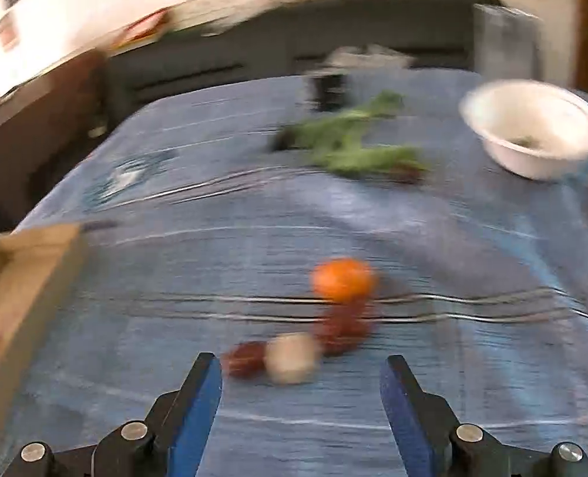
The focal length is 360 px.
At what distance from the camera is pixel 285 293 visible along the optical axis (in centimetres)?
25.9

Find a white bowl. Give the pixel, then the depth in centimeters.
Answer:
[533, 136], 33.2 centimeters

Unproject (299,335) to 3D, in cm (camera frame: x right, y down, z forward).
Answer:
(0.3, 5.8, 21.1)

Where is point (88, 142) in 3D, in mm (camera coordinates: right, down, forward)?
(-951, -463, 1452)

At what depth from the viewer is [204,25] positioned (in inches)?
52.05

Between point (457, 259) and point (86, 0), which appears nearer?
point (457, 259)

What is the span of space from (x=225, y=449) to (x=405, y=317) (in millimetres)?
139

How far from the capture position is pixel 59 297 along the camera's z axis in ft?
0.941

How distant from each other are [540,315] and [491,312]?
3.5cm

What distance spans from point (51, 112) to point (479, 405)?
1.873 m

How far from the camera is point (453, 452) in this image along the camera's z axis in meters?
0.068

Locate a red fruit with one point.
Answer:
[343, 324]

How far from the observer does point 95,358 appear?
0.244 meters

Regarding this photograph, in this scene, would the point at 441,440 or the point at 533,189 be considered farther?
the point at 533,189

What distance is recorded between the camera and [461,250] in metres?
0.244

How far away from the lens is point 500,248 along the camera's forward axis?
8.99 inches

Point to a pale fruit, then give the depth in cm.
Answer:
(291, 357), 20.2 cm

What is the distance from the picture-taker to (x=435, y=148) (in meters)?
0.372

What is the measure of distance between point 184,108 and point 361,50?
0.691 m
